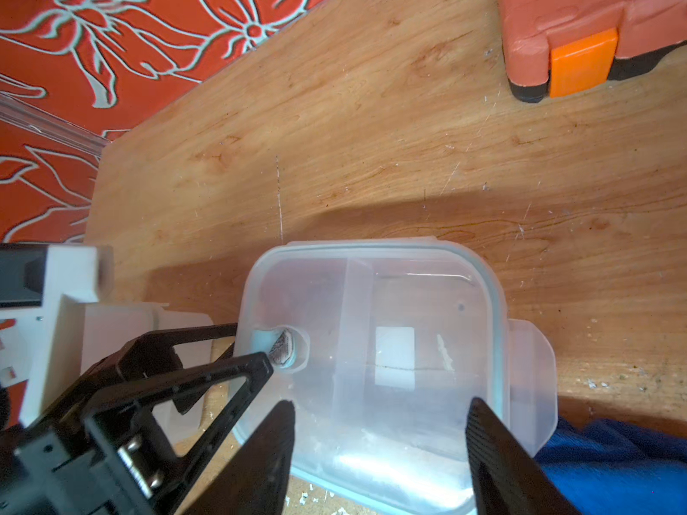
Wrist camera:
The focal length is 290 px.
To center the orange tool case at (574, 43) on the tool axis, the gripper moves 12.0cm to the right and 11.6cm up.
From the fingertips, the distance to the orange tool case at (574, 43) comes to 22.8cm.
